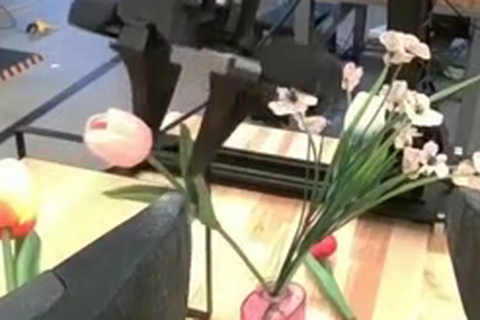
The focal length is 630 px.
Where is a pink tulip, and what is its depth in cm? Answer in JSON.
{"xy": [118, 139], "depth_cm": 39.6}
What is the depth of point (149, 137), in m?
0.413
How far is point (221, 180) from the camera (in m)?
0.877
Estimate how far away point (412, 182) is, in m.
0.531
